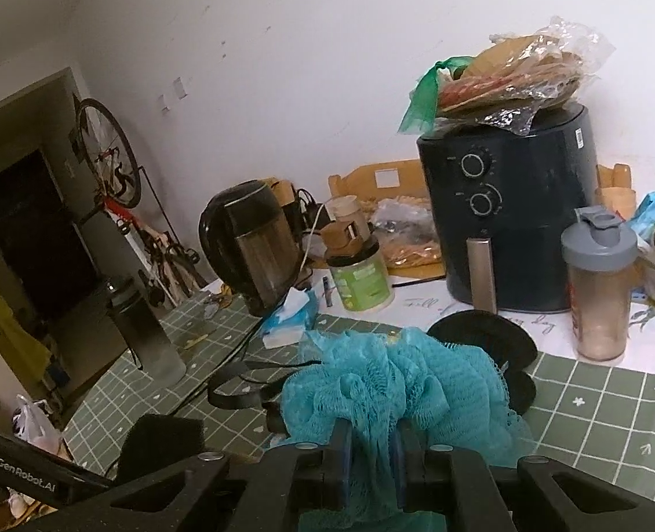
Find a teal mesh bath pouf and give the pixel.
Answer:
(395, 385)

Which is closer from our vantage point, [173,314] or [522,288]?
[522,288]

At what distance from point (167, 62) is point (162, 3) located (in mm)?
276

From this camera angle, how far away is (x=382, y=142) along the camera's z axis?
3.662 feet

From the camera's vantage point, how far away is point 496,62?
450 mm

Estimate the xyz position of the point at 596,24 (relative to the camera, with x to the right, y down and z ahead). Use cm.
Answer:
(46.8, -46.7, 59.6)

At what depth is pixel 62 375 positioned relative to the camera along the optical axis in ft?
9.204

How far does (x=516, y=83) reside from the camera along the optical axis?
1.412 feet

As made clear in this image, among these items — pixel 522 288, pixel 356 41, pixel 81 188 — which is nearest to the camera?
pixel 522 288

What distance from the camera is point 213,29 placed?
136.0 centimetres

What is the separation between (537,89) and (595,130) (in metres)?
0.393

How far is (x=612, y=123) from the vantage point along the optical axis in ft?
2.175

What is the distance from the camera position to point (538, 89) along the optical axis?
42.2 cm

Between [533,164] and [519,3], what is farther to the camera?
[519,3]

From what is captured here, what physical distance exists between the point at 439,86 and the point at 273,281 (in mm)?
539

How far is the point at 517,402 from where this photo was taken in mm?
443

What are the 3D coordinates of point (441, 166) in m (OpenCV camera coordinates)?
(0.154, -0.140, 0.577)

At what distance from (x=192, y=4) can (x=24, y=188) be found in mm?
3820

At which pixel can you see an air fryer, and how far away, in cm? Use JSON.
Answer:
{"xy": [511, 223], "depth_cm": 54.1}
